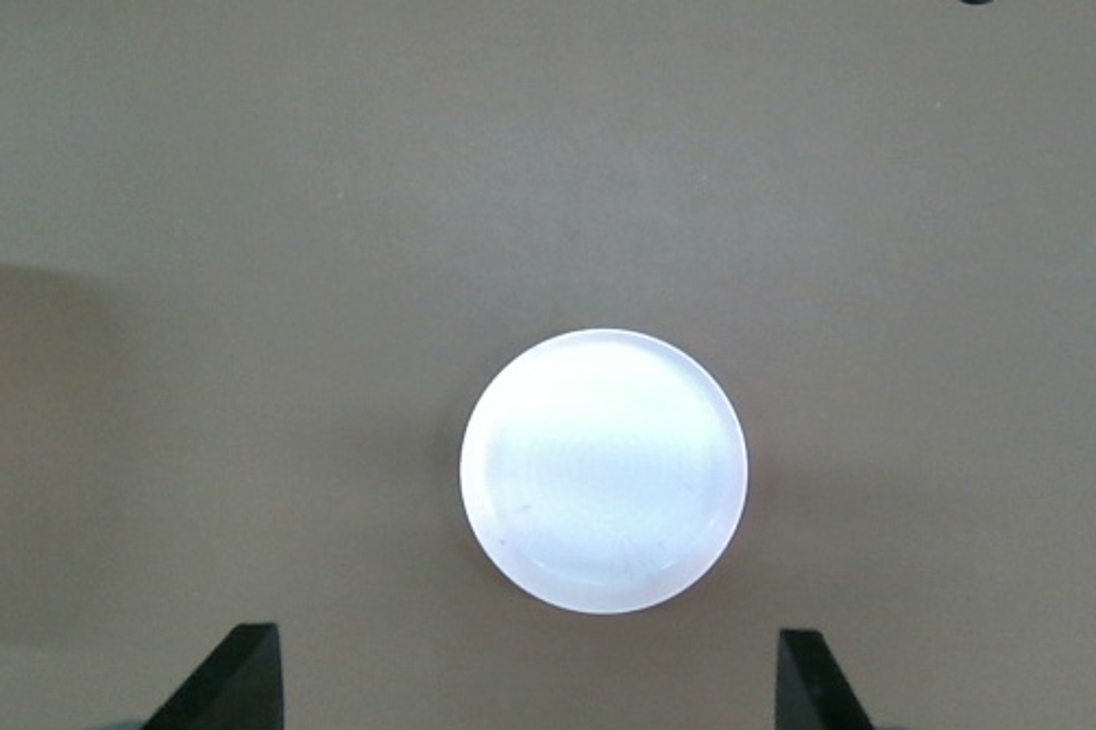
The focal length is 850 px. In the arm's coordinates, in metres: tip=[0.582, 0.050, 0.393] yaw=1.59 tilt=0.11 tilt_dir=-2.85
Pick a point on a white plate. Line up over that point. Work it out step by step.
White plate: pixel (604, 458)
Going straight down, the gripper lands at: (589, 428)
Offset right in the picture ~ 0.010 m
Offset up in the picture ~ -0.020 m
Picture right, in the arm's axes = (cos(yaw), sin(yaw)) = (cos(1.59), sin(1.59)) = (-0.019, 1.000)
Picture up, in the arm's axes = (-sin(yaw), cos(yaw)) = (-1.000, -0.019)
Move = offset right * picture right + offset up * picture up = 0.010 * (-0.019, 1.000) + (-0.020) * (-1.000, -0.019) = (0.020, 0.010) m
Goal = tip + move = (0.582, 0.050) + (0.020, 0.010) = (0.602, 0.060) m
Length of the move = sqrt(0.020**2 + 0.010**2) = 0.022 m
Lined up already (within 0.02 m)? 0.022 >= 0.02, so no
